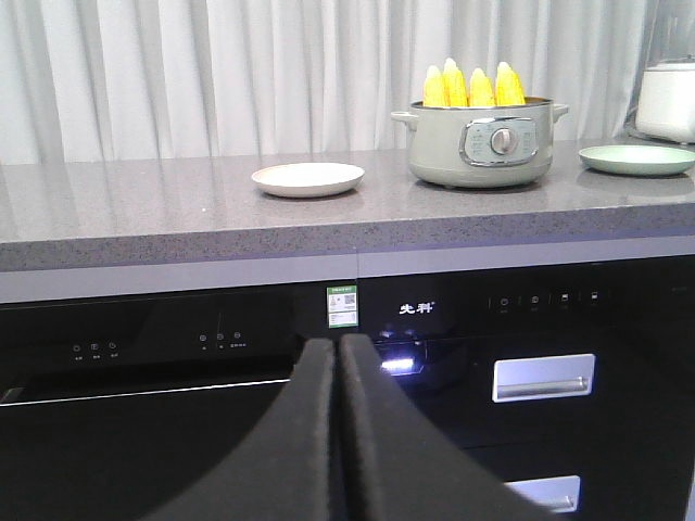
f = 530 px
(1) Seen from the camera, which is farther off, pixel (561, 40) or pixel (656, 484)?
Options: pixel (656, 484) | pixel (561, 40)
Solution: pixel (561, 40)
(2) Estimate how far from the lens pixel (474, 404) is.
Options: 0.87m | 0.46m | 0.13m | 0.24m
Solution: 0.87m
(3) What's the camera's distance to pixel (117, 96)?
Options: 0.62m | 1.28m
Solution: 1.28m
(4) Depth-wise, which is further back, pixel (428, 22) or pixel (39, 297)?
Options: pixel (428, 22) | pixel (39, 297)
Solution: pixel (428, 22)
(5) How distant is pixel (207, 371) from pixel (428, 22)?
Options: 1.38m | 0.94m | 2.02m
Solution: 0.94m
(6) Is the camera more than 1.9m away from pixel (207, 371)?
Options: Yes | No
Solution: No
